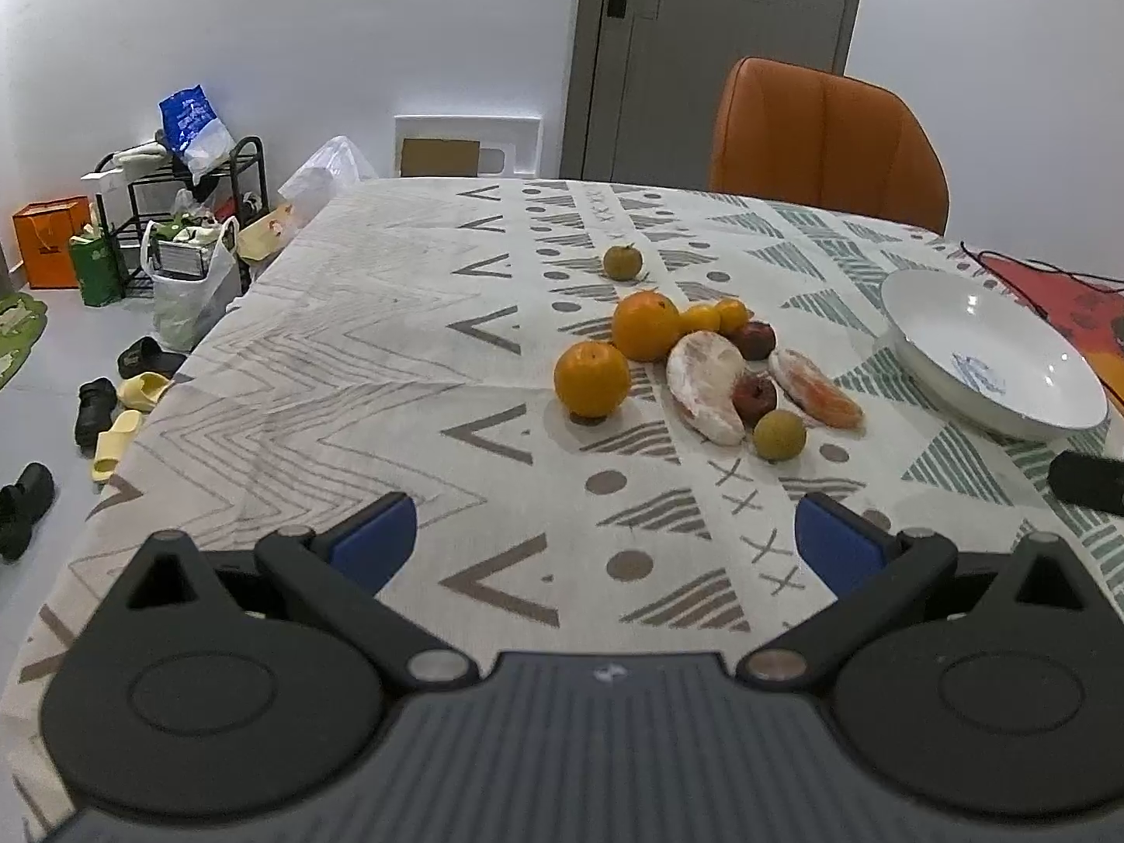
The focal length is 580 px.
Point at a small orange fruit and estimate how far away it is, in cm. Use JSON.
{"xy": [591, 372], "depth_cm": 27.6}
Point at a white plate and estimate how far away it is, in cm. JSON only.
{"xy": [979, 351], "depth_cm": 39.7}
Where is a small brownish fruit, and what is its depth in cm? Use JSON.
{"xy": [754, 397], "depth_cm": 29.8}
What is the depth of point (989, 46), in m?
0.986
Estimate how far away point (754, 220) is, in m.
0.551
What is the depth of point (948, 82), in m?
1.161
